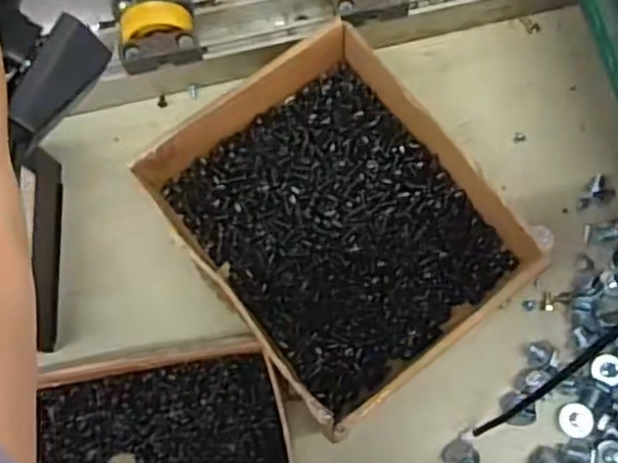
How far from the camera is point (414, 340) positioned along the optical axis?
16.19 inches

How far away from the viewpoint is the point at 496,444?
1.336ft

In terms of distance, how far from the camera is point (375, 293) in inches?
16.33

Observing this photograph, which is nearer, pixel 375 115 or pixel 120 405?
pixel 120 405

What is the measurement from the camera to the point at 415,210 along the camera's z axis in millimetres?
423

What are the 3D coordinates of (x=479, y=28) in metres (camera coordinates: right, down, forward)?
(0.131, -0.156, 0.471)

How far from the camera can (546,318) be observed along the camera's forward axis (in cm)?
41.7

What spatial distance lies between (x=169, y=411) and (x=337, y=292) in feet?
0.424

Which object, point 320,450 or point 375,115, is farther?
point 375,115

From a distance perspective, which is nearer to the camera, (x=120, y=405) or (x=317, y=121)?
(x=120, y=405)

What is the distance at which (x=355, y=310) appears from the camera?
1.359 feet

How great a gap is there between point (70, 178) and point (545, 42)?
1.211 feet

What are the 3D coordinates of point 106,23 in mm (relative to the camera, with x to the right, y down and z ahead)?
(-144, -149, 455)

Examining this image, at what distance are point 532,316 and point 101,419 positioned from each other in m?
0.290

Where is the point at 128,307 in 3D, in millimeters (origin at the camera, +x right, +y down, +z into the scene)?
(-124, 53, 440)

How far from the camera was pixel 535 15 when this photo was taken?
0.469 meters

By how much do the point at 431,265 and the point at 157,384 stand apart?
19.4cm

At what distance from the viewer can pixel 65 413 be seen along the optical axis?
402 millimetres

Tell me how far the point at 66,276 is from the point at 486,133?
12.46 inches

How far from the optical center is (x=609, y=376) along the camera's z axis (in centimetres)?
39.1
